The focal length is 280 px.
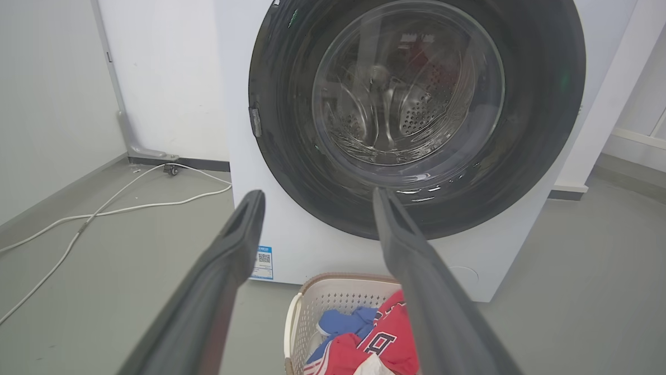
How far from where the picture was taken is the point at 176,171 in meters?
1.216

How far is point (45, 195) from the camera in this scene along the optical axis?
2.791 feet

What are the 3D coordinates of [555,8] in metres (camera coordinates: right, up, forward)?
(0.284, 0.229, 0.328)

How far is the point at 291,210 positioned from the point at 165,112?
2.958 feet

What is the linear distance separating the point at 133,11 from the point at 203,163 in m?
0.622

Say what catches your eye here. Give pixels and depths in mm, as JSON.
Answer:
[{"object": "door", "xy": [289, 152], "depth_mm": 475}]

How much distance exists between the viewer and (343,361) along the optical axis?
458mm

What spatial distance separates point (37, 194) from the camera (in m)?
0.824

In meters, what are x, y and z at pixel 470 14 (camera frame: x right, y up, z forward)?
(0.190, 0.239, 0.365)

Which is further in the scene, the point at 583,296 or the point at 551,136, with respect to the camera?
the point at 583,296

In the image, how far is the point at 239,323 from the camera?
630mm

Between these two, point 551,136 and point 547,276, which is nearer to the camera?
point 551,136

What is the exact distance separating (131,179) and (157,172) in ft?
0.343

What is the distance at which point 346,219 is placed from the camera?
20.87 inches

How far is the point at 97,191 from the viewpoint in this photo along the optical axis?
1.057 m

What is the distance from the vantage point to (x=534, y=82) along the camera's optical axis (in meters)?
0.387

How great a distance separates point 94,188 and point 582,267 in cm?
177.9

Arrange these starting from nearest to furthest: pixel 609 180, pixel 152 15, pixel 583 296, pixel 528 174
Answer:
pixel 528 174
pixel 583 296
pixel 152 15
pixel 609 180
